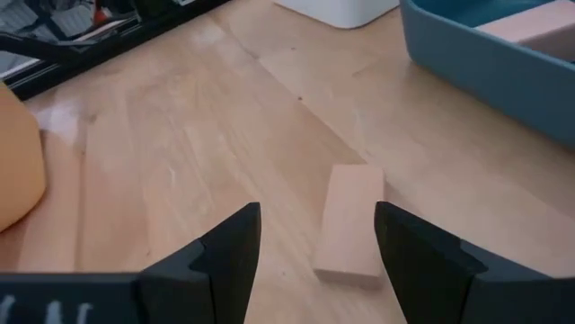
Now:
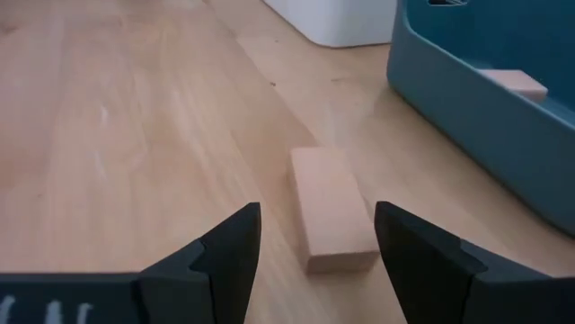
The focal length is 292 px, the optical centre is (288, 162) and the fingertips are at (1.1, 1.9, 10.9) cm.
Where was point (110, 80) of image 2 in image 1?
[169, 140]
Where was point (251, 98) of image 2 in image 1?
[283, 121]
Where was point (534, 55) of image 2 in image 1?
out of view
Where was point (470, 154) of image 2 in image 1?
[512, 119]
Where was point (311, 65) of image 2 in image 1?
[332, 62]
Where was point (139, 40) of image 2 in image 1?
[182, 93]
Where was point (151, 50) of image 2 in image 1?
[193, 100]
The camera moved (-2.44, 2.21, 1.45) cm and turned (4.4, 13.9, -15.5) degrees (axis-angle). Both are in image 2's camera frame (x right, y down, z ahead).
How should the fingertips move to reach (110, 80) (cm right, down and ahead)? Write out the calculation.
In image 1: (169, 140)
Lens distortion: small
Corrected for the turn = (169, 140) rotated by (-4.4, -13.9, 15.5) degrees = (87, 115)
Disparity in y = 115 - 80 = 35 px
Pixels from centre = 115 - 162 = -47 px
Depth = (focal length × move down - pixels from centre × move ahead) / disparity = (292 × 2.21 - (-47) × 1.45) / 35 = (645.32 - (-68.15)) / 35 = 713.47 / 35 = 20.4 cm
Right of the camera ≈ -12.6 cm
Down from the camera ≈ -5.8 cm
From the fingertips = (right, down, depth) - fingertips = (-12.6, -5.8, 20.4) - (1.1, 1.9, 10.9) = (-13.7, -7.7, 9.5) cm
Would the fingertips close on that exact spot? no
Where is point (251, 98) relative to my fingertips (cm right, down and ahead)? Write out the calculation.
In image 1: (283, 121)
Lens distortion: small
Corrected for the turn = (283, 121) rotated by (-4.4, -13.9, 15.5) degrees = (220, 133)
Disparity in y = 133 - 98 = 35 px
Pixels from centre = 133 - 162 = -29 px
Depth = (focal length × move down - pixels from centre × move ahead) / disparity = (292 × 2.21 - (-29) × 1.45) / 35 = (645.32 - (-42.05)) / 35 = 687.37 / 35 = 19.6 cm
Right of the camera = (x - centre x) × depth / focal length = (251 - 288) × 19.6 / 292 = -2.5 cm
Down from the camera = (y - centre y) × depth / focal length = (98 - 162) × 19.6 / 292 = -4.3 cm
From the fingertips = (right, down, depth) - fingertips = (-2.5, -4.3, 19.6) - (1.1, 1.9, 10.9) = (-3.6, -6.2, 8.7) cm
Would the fingertips close on that exact spot? no
